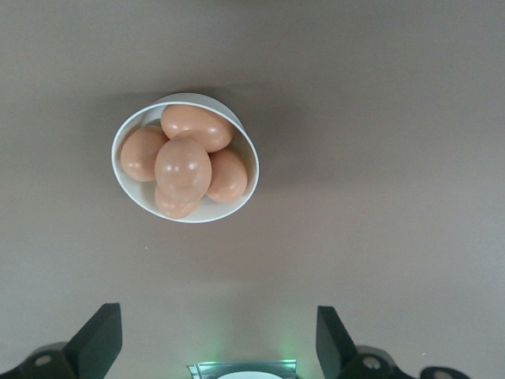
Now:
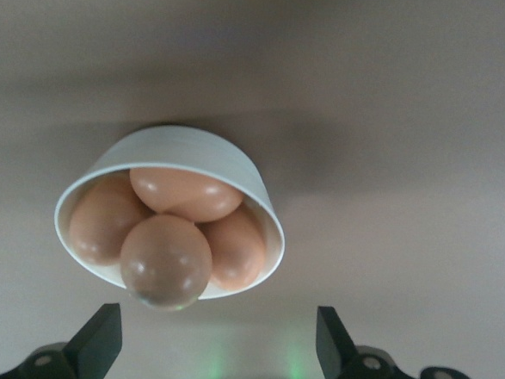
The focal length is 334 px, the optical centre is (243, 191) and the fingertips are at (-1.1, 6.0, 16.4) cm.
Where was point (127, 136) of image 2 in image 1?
[161, 98]
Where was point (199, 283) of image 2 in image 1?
[203, 184]
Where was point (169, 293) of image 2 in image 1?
[185, 185]
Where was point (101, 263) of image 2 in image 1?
[140, 177]
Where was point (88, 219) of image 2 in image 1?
[133, 146]
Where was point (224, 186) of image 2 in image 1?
[220, 124]
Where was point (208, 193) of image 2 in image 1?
[210, 131]
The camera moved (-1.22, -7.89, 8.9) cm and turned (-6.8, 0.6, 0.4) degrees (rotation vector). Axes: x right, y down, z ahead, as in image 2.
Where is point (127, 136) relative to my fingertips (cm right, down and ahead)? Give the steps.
Match in image 1: (161, 98)
Lens distortion: small
Without the rotation = (161, 98) rotated by (6.8, -0.6, -0.4) degrees = (153, 54)
Disparity in y = 54 - 136 = -82 px
Pixels from centre = 54 - 191 = -137 px
Depth = (focal length × move down - pixels from centre × move ahead) / disparity = (334 × (-7.89) - (-137) × 8.9) / (-82) = (-2635.26 - (-1219.3)) / (-82) = -1415.96 / (-82) = 17.3 cm
Right of the camera = (x - centre x) × depth / focal length = (127 - 243) × 17.3 / 334 = -6.0 cm
Down from the camera = (y - centre y) × depth / focal length = (136 - 191) × 17.3 / 334 = -2.8 cm
Offset = (right, down, depth) - fingertips = (-6.0, -2.8, 17.3) - (-1.1, 6.0, 16.4) = (-4.9, -8.8, 0.9) cm
Between the fingers? no
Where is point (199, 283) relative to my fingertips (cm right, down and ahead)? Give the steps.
Match in image 1: (203, 184)
Lens distortion: small
Without the rotation = (203, 184) rotated by (6.8, -0.6, -0.4) degrees = (199, 144)
Disparity in y = 144 - 283 = -139 px
Pixels from centre = 144 - 191 = -47 px
Depth = (focal length × move down - pixels from centre × move ahead) / disparity = (334 × (-7.89) - (-47) × 8.9) / (-139) = (-2635.26 - (-418.3)) / (-139) = -2216.96 / (-139) = 15.9 cm
Right of the camera = (x - centre x) × depth / focal length = (199 - 243) × 15.9 / 334 = -2.1 cm
Down from the camera = (y - centre y) × depth / focal length = (283 - 191) × 15.9 / 334 = 4.4 cm
Offset = (right, down, depth) - fingertips = (-2.1, 4.4, 15.9) - (-1.1, 6.0, 16.4) = (-1.0, -1.6, -0.5) cm
Between the fingers? maybe
